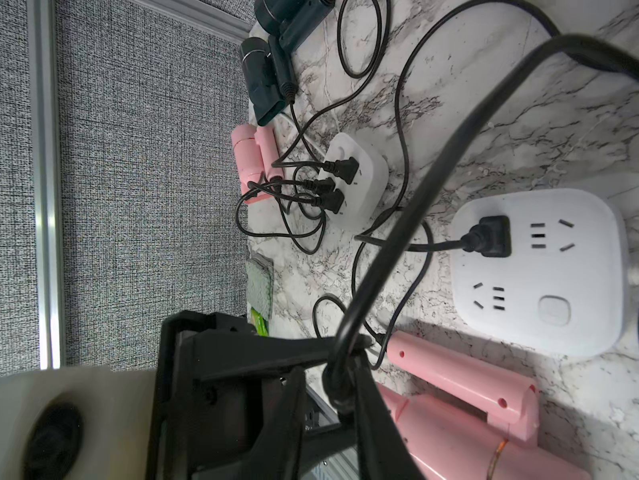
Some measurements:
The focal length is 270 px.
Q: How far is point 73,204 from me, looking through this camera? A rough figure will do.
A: Around 59 cm.
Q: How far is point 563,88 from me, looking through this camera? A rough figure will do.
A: Around 18 cm.
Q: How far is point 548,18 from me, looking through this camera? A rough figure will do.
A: Around 18 cm.
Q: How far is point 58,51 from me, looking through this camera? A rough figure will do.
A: Around 56 cm.
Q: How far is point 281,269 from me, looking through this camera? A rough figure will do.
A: Around 56 cm.
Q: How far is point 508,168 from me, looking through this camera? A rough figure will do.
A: Around 21 cm.
